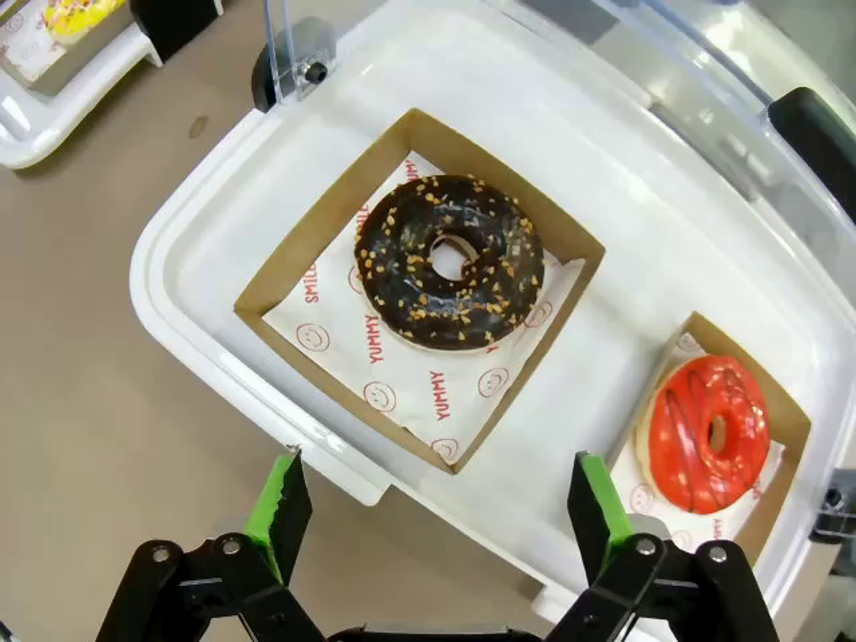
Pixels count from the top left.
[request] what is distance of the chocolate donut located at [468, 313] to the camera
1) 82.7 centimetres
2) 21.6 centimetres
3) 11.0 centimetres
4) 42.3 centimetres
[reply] 2) 21.6 centimetres
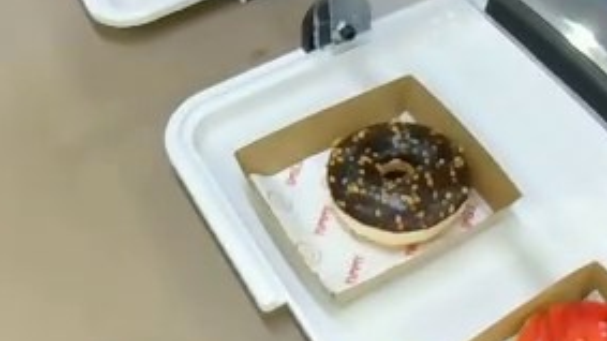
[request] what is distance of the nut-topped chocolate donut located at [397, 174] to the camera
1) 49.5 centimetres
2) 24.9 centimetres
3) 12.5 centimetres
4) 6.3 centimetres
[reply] 1) 49.5 centimetres
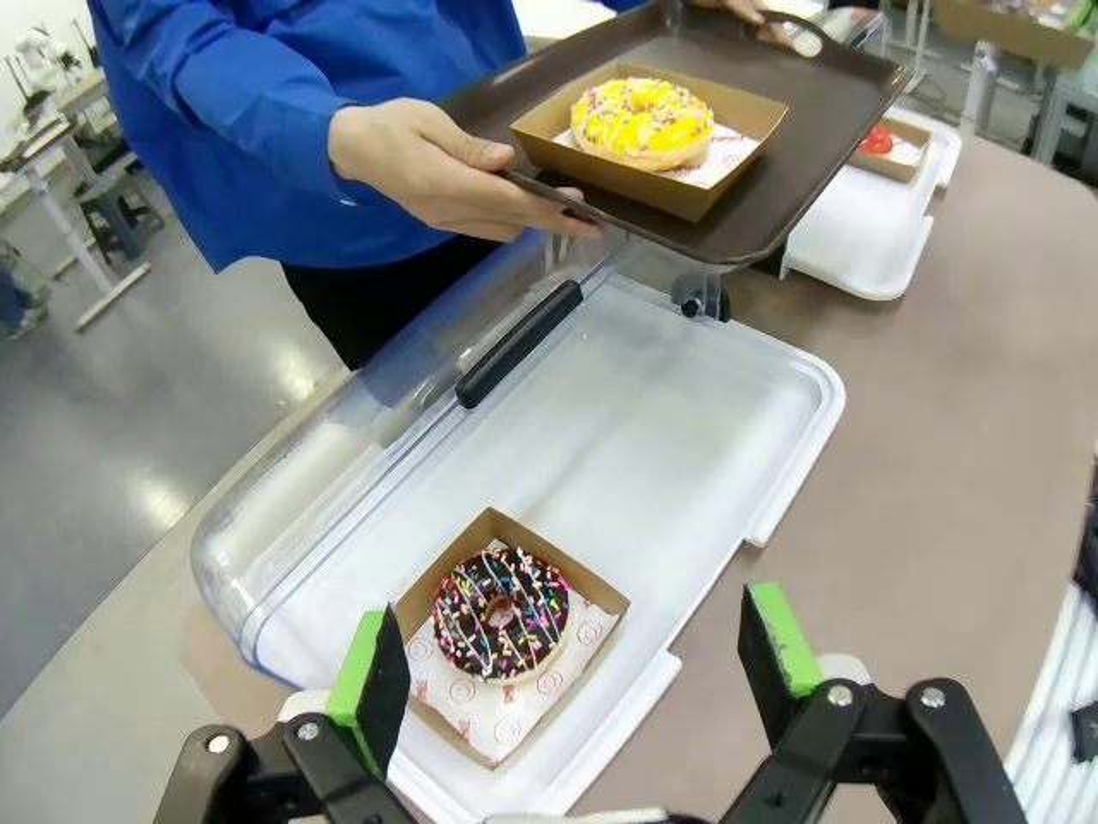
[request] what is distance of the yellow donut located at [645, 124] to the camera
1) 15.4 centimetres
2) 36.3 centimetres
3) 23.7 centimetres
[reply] 2) 36.3 centimetres
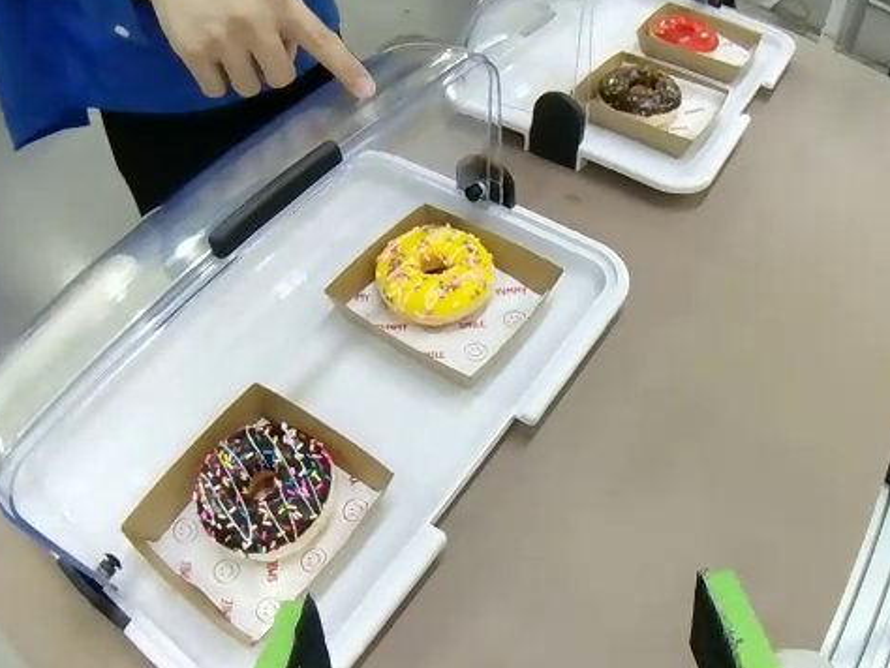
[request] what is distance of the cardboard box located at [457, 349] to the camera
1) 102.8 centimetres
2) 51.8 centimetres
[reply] 2) 51.8 centimetres
